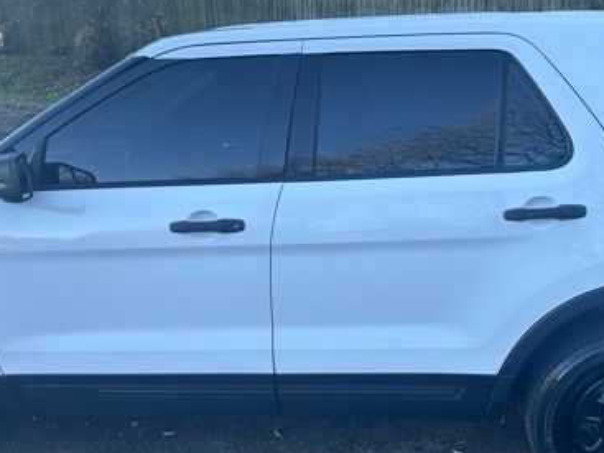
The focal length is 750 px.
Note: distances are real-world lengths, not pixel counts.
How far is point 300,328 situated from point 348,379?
28cm

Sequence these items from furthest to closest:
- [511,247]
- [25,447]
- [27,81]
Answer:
[27,81] > [25,447] > [511,247]

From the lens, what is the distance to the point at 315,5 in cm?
1518

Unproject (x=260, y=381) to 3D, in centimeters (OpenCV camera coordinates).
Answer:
(-17, 63, 306)

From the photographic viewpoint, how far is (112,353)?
10.3ft

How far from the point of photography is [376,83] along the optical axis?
9.78 ft

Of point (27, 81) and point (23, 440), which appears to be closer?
point (23, 440)

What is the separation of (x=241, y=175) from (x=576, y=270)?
1.33 meters

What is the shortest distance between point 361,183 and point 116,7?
16.3m

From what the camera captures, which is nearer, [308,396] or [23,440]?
[308,396]

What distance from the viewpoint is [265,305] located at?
298 cm

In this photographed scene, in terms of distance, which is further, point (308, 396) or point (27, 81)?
point (27, 81)

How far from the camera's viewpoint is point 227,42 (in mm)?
3129

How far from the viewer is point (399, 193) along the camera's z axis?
9.24 ft

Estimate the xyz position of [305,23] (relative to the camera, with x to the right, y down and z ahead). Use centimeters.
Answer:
(2, -83, 319)

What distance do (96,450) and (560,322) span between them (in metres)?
2.25

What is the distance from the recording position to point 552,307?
2.76 meters

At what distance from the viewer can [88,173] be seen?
3.13m

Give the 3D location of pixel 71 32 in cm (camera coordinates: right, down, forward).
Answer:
(-577, -486, 1998)

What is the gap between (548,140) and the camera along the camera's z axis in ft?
9.12

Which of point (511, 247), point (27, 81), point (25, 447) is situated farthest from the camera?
point (27, 81)

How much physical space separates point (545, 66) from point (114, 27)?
16685mm

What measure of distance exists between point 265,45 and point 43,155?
39.0 inches
